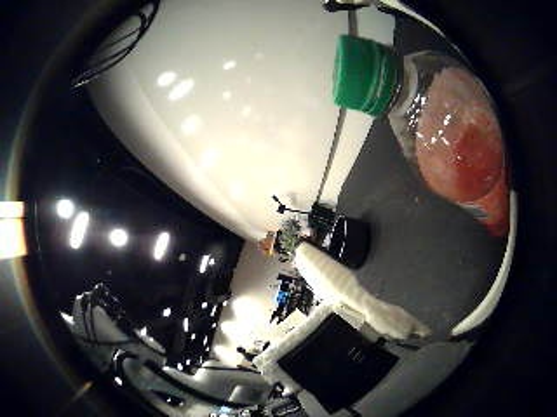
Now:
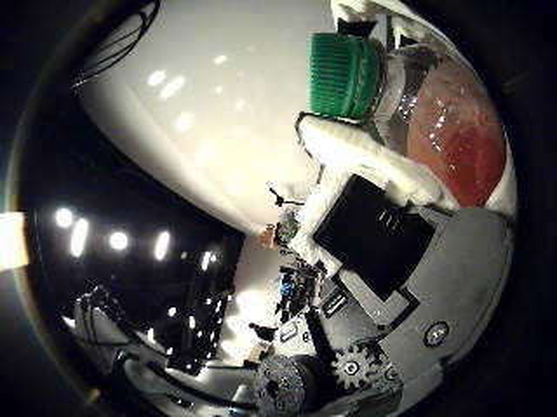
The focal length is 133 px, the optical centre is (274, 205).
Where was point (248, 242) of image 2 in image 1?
[247, 248]
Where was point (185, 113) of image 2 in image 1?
[193, 116]
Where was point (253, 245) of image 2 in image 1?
[252, 251]
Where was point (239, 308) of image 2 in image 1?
[234, 313]
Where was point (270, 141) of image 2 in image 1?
[275, 148]
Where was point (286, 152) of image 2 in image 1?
[290, 160]
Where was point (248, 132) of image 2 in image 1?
[253, 139]
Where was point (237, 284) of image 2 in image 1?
[234, 289]
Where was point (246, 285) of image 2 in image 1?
[243, 291]
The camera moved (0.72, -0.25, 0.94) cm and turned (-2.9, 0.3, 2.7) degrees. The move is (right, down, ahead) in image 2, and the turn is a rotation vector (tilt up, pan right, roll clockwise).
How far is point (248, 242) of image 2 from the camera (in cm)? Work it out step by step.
Match in image 1: (247, 248)
Lens distortion: small
Corrected for the turn = (247, 248) rotated by (2.9, -0.3, -2.7) degrees = (249, 242)
Shift in x = 249 - 248 = 1 px, too small to triangulate
Depth ~ 717.7 cm
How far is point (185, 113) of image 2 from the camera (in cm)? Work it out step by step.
Match in image 1: (193, 116)
Lens distortion: too large to triangulate
Depth ~ 68.0 cm
